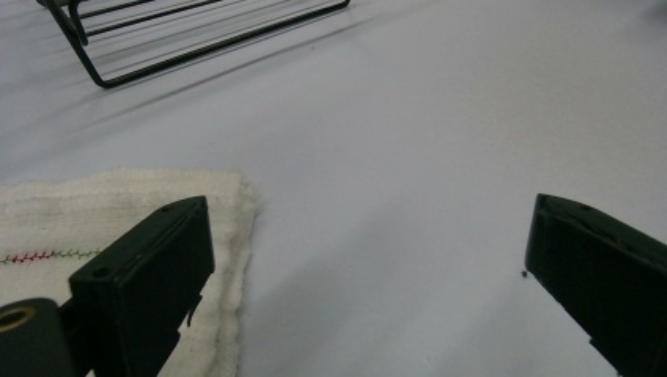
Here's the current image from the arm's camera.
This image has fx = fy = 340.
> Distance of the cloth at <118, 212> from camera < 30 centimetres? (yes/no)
yes
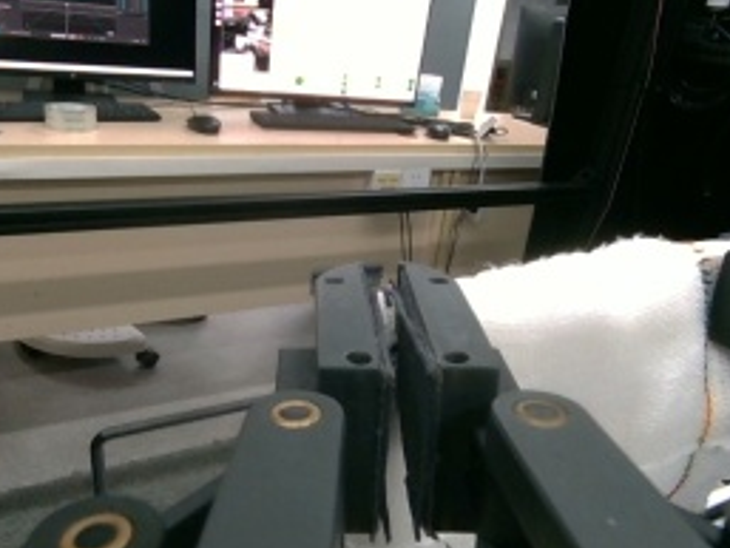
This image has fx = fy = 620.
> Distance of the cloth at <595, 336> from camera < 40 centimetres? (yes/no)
yes
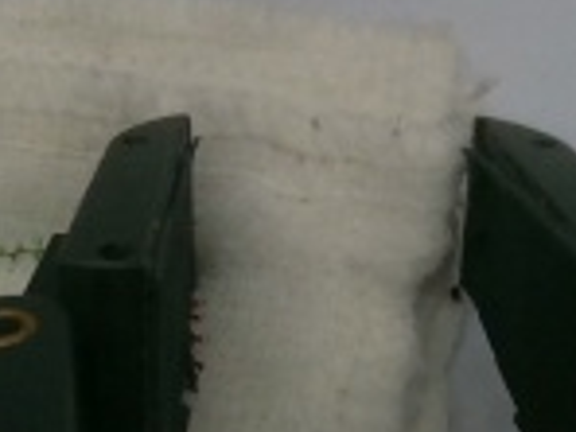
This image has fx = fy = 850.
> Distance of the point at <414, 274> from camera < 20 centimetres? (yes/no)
yes
